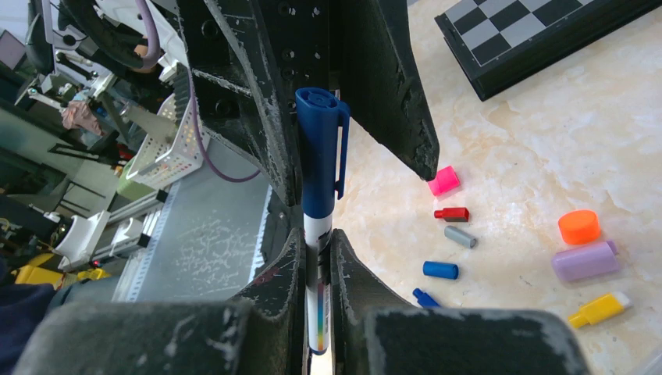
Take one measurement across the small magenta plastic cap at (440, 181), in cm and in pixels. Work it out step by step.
Physical span ≈ 3.1 cm
Edge pixels: (429, 187), (455, 174)
Apparent span = √((455 − 429)² + (187 − 174)²) = 29 px
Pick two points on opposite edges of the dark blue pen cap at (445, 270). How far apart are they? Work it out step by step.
Physical span ≈ 3.3 cm
Edge pixels: (422, 268), (458, 272)
Apparent span = √((458 − 422)² + (272 − 268)²) = 36 px
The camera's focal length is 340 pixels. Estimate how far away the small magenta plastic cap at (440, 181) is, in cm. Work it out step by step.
Distance = focal length × physical span ÷ apparent span = 340 × 3.1 ÷ 29 = 36.3 cm
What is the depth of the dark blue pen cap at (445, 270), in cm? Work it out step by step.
Distance = focal length × physical span ÷ apparent span = 340 × 3.3 ÷ 36 = 31.2 cm
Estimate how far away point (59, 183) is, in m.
3.945
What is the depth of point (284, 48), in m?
0.146
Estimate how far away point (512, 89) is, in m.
0.388
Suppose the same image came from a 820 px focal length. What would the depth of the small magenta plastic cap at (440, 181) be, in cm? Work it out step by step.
Distance = focal length × physical span ÷ apparent span = 820 × 3.1 ÷ 29 = 87.7 cm
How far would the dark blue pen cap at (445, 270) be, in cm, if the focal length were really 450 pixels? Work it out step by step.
Distance = focal length × physical span ÷ apparent span = 450 × 3.3 ÷ 36 = 41.2 cm
